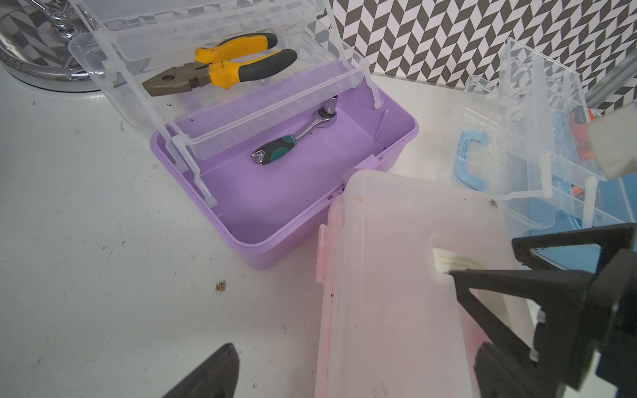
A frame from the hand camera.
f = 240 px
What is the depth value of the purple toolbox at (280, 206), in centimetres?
31.1 centimeters
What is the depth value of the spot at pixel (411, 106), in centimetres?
47.4 centimeters
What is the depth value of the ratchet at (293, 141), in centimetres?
35.6 centimeters
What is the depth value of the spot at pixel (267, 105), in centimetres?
28.6 centimeters
